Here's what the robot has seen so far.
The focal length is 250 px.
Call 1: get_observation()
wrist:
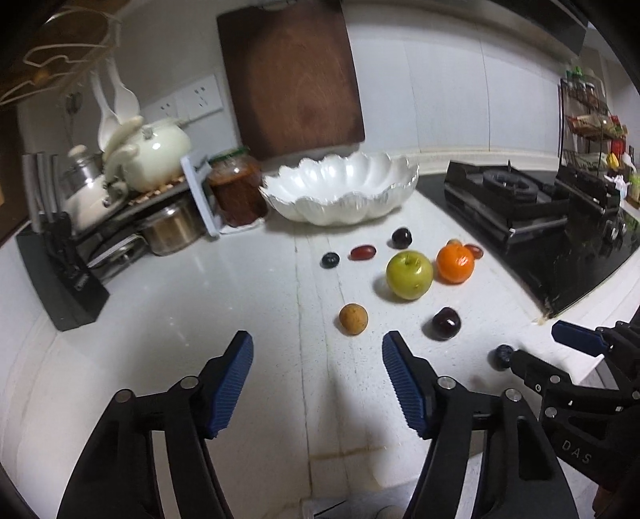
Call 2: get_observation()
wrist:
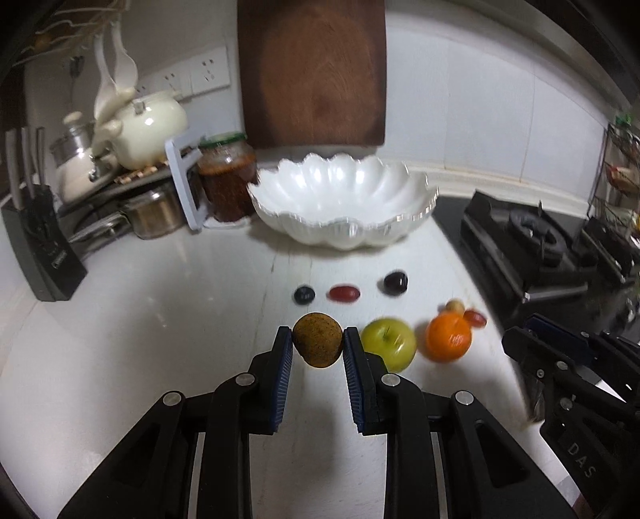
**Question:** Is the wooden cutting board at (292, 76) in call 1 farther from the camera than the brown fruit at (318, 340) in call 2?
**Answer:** yes

